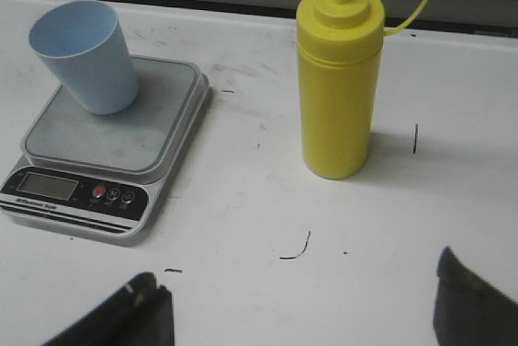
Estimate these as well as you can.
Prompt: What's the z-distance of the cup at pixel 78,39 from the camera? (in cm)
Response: 41.9

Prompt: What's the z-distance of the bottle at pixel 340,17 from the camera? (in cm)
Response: 29.4

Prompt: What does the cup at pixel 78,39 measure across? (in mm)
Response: 65

